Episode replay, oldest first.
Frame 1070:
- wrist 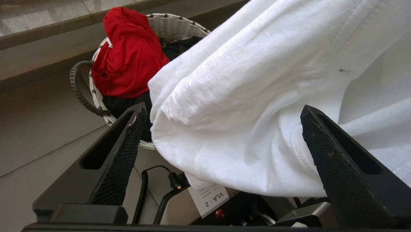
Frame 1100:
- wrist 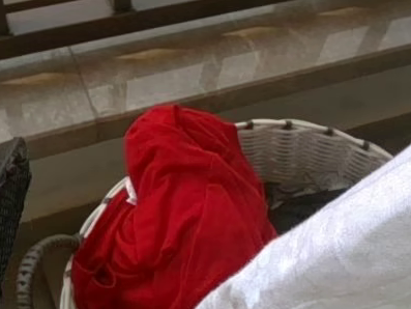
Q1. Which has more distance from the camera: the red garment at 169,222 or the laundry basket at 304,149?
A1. The laundry basket

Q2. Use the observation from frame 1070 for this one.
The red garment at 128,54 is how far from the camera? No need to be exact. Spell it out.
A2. Four hundred seventy-three millimetres

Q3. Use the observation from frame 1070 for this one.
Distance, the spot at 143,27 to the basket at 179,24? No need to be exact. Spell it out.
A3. One hundred twenty-six millimetres

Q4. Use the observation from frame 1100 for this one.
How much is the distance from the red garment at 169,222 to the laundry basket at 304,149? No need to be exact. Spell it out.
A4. One hundred ninety-one millimetres

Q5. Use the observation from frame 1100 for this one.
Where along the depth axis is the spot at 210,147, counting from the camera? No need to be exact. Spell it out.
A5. Five hundred ninety-eight millimetres

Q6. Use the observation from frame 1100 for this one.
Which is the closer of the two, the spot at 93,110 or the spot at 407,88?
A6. The spot at 93,110

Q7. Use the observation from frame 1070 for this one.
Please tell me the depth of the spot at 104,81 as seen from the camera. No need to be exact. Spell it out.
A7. Four hundred eighty-three millimetres

